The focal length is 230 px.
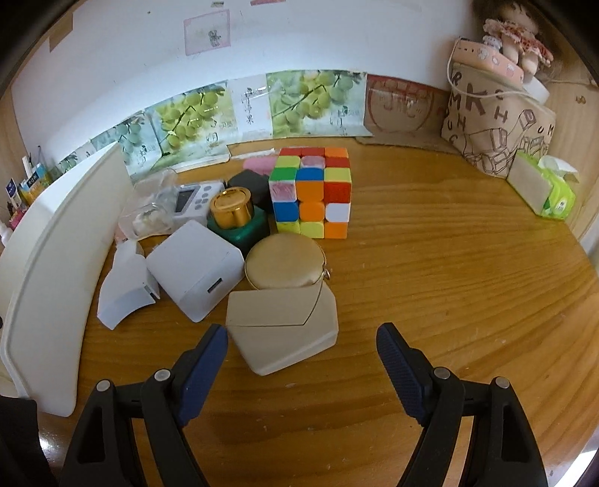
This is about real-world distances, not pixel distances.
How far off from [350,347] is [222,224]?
117mm

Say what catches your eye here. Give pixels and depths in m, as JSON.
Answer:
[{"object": "beige envelope-shaped case", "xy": [283, 330], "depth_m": 0.116}, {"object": "small white timer", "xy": [195, 199], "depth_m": 0.187}, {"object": "round gold pouch", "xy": [285, 260], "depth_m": 0.149}, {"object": "white charger block", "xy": [195, 268], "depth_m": 0.133}, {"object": "gold cap", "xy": [234, 217], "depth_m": 0.150}, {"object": "colour cube", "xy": [313, 193], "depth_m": 0.147}]

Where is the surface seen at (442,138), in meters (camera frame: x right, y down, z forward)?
(0.261, -0.236, 0.327)

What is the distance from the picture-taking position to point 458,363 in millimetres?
113

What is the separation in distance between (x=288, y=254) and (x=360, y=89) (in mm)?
320

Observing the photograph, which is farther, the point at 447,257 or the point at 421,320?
the point at 447,257

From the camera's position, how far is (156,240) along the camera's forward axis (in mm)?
194

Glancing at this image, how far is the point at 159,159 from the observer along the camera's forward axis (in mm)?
325

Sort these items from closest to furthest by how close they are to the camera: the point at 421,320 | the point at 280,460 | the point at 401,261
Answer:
the point at 280,460
the point at 421,320
the point at 401,261

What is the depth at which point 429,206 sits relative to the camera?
204mm

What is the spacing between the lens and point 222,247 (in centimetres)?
14.2

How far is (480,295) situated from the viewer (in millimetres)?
141

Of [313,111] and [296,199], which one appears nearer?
[296,199]

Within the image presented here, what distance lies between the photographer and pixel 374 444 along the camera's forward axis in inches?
3.61

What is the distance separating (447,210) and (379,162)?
108 mm

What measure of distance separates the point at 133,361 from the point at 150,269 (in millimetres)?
69

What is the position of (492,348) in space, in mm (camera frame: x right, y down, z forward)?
(134, 60, 114)

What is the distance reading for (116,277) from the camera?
0.14 m
